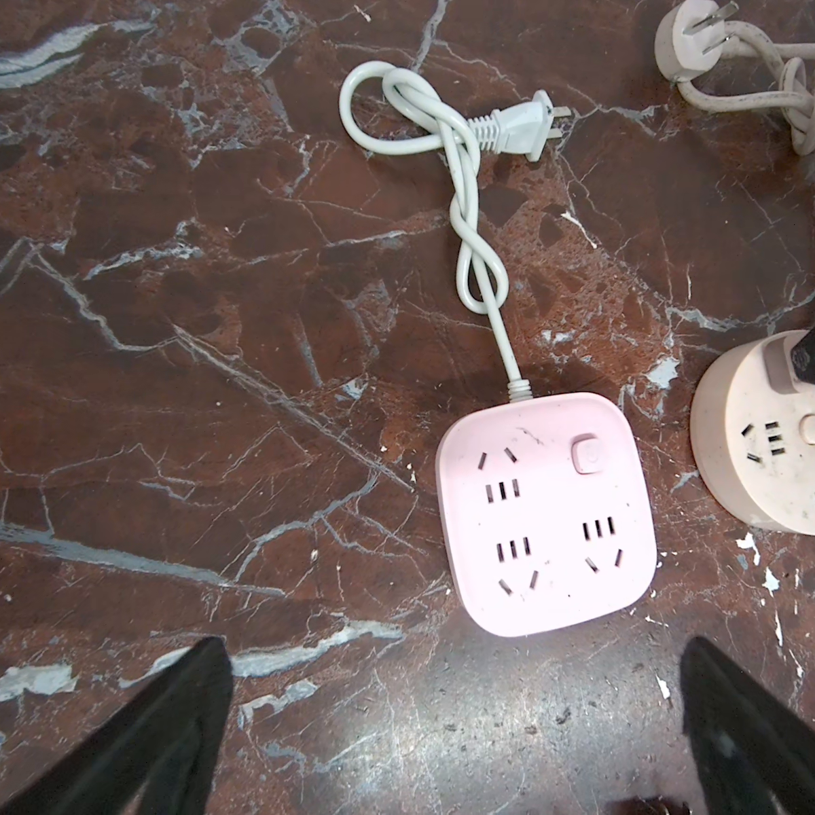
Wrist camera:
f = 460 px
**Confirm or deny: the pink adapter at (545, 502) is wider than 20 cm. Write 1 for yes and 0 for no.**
0

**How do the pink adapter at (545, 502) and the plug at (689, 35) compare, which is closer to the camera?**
The pink adapter.

